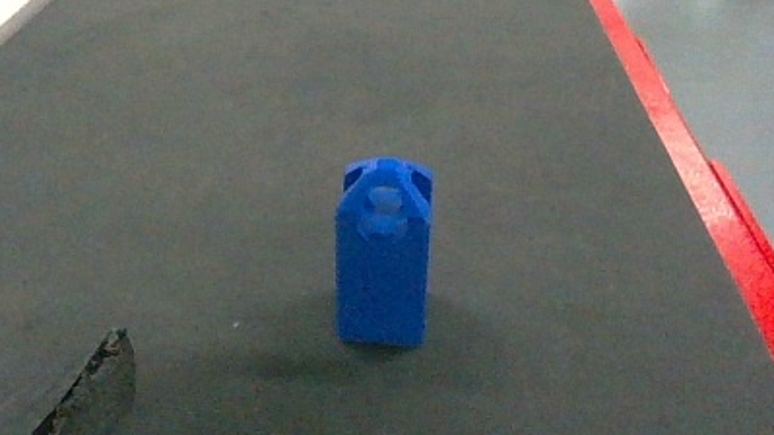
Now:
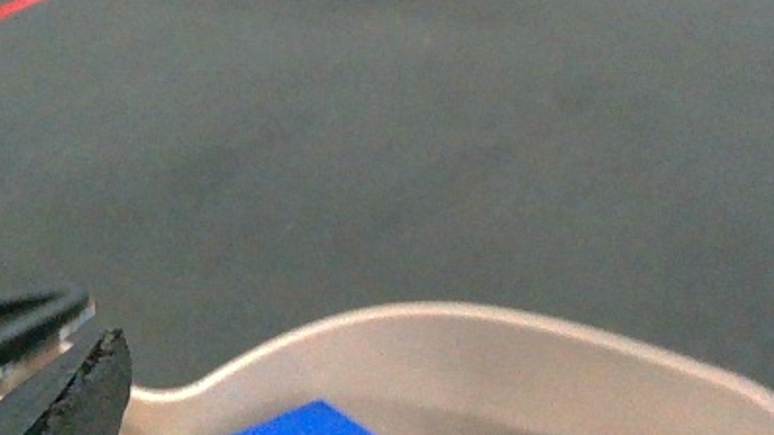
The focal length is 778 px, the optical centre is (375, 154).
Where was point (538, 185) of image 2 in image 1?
[198, 25]
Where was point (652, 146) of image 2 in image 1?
out of view
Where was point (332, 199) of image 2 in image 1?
[4, 46]
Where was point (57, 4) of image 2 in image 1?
out of view
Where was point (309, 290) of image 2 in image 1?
out of view
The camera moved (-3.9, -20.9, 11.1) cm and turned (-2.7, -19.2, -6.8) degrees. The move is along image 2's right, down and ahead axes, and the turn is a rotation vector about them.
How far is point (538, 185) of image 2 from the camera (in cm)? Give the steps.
Match in image 1: (198, 25)
Lens distortion: small
Without the rotation = (198, 25) rotated by (2.7, 19.2, 6.8) degrees = (480, -15)
Shift in y = -15 - 185 = -200 px
Pixels from centre = -15 - 154 = -169 px
Depth = (focal length × move down - pixels from centre × move ahead) / shift = (778 × (-20.9) - (-169) × 11.1) / (-200) = (-16260.2 - (-1875.9)) / (-200) = -14384.3 / (-200) = 71.9 cm
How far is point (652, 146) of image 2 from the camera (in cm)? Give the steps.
Match in image 1: out of view, so can't triangulate
Estimated depth ≈ 76.4 cm
